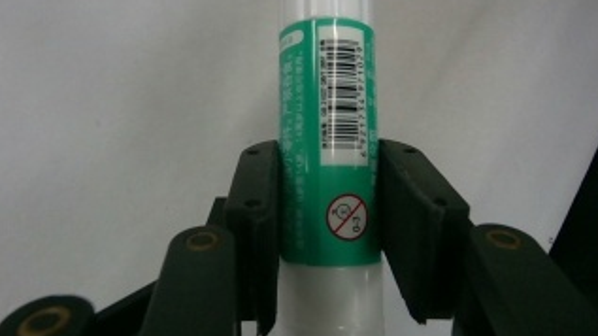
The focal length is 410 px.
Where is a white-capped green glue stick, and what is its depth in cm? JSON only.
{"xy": [331, 285], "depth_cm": 7.8}
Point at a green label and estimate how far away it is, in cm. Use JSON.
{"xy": [329, 119], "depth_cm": 8.2}
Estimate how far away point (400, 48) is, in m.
0.175
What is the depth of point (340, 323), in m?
0.076
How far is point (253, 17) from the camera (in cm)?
15.7
